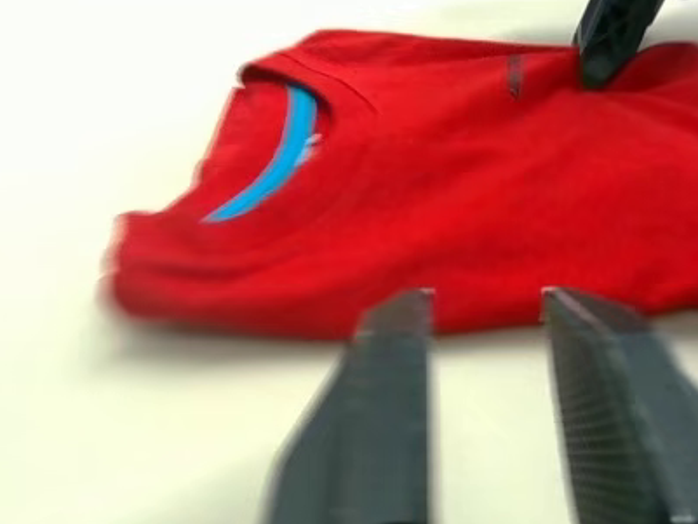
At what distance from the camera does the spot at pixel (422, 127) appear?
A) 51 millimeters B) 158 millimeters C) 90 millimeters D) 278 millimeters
D
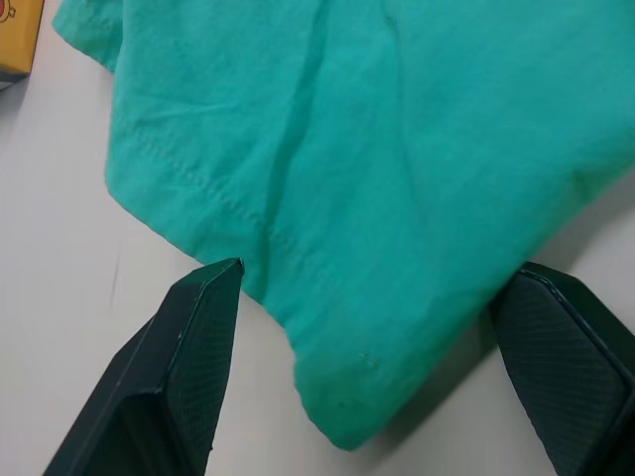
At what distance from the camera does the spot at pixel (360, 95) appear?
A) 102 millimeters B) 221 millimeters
A
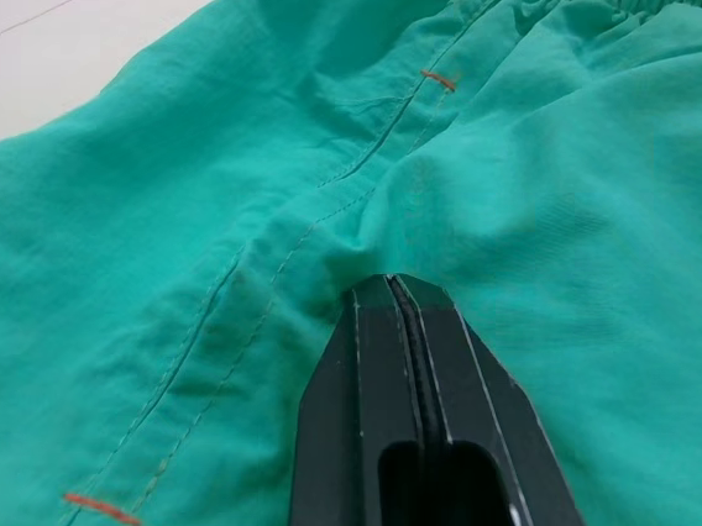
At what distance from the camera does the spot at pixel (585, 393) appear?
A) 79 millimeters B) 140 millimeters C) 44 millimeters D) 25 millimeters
A
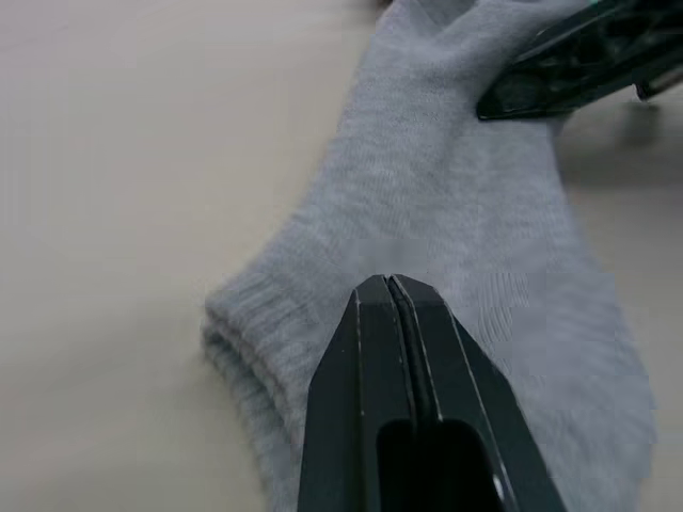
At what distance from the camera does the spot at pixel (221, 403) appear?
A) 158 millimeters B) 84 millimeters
B
